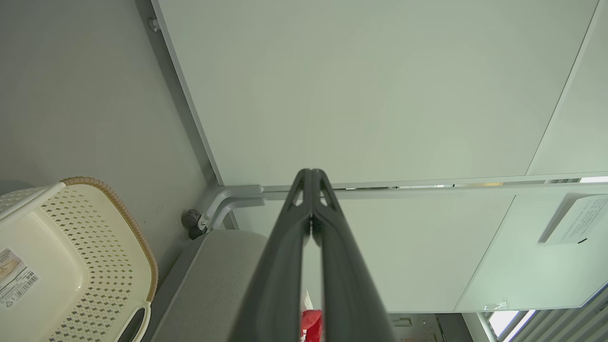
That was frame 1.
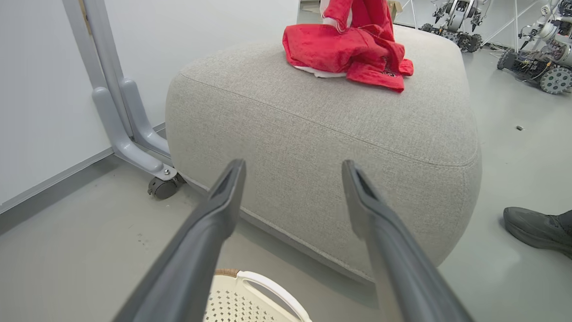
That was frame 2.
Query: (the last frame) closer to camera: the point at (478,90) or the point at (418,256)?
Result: The point at (418,256).
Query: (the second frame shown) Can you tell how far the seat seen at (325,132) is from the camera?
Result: 0.349m.
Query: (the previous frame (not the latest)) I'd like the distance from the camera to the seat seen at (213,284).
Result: 0.627m.
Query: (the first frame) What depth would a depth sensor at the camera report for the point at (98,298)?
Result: 0.461m.
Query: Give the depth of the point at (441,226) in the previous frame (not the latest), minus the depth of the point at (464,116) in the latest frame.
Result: 0.664m.
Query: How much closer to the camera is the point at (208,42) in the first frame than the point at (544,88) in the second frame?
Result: 1.232m.
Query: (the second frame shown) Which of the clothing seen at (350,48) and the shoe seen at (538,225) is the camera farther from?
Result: The shoe.
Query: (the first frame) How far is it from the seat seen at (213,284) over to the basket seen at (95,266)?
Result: 0.271m.
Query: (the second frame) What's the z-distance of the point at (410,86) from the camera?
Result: 0.410m.
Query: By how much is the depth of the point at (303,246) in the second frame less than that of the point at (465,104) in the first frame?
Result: 0.278m.
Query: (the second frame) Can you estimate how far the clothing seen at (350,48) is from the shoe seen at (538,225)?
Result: 0.732m.
